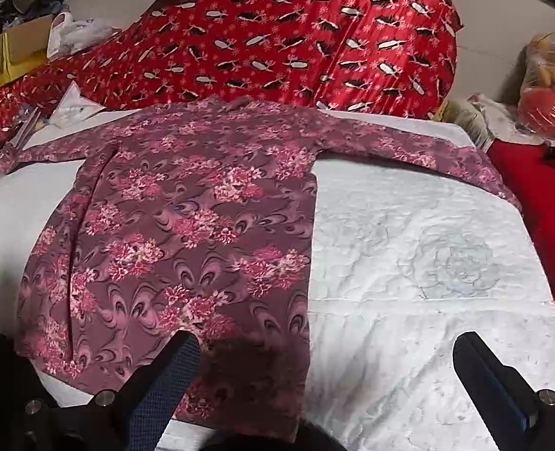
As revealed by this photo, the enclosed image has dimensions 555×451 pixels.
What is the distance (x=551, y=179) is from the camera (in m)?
0.410

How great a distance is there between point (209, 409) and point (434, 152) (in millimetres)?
451

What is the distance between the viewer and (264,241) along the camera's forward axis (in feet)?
0.967

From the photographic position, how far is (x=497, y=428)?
0.053m

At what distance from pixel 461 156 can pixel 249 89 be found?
1.578ft

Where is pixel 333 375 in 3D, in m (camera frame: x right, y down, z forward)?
(0.042, 0.120, 0.218)

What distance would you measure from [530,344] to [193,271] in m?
0.331

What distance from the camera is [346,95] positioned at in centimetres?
61.9

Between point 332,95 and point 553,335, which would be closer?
point 553,335

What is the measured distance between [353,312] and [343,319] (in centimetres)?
1.2

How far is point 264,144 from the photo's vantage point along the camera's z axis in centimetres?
41.7

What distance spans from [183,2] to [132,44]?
0.584 feet

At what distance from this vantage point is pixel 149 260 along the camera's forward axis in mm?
273

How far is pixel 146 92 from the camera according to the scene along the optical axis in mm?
688

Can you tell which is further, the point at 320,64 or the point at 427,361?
the point at 320,64

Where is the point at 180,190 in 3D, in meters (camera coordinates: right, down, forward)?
(-0.114, -0.041, 0.341)

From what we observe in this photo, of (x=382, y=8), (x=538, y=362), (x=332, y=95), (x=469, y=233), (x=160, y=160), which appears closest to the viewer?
(x=538, y=362)

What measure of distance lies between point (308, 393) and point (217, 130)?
38.9 cm

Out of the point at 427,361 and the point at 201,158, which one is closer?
the point at 427,361

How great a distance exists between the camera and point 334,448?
0.613 feet

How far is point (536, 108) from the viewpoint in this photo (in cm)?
50.5

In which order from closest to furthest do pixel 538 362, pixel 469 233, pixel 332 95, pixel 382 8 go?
pixel 538 362
pixel 469 233
pixel 382 8
pixel 332 95

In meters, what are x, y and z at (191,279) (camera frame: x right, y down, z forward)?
(-0.079, 0.047, 0.264)
